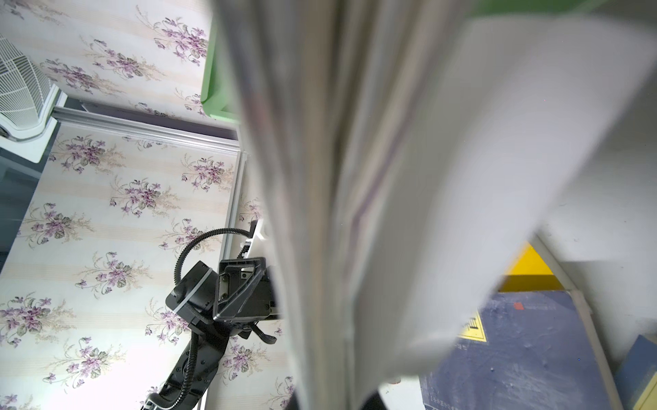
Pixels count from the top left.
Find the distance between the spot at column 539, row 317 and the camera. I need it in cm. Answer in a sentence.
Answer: Measured from the camera, the spot at column 539, row 317 is 19.2 centimeters away.
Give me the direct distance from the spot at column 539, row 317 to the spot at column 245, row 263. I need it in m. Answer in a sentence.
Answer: A string stretched from the spot at column 539, row 317 to the spot at column 245, row 263 would measure 0.312 meters.
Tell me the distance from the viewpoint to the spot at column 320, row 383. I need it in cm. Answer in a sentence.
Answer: Along the camera's viewing axis, the spot at column 320, row 383 is 6.6 centimeters out.
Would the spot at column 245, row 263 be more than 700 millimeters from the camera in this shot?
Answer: no
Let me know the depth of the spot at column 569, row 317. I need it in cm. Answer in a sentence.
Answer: Seen from the camera, the spot at column 569, row 317 lies at a depth of 17.6 centimeters.
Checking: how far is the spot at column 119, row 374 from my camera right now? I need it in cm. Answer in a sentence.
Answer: Seen from the camera, the spot at column 119, row 374 lies at a depth of 63.8 centimeters.
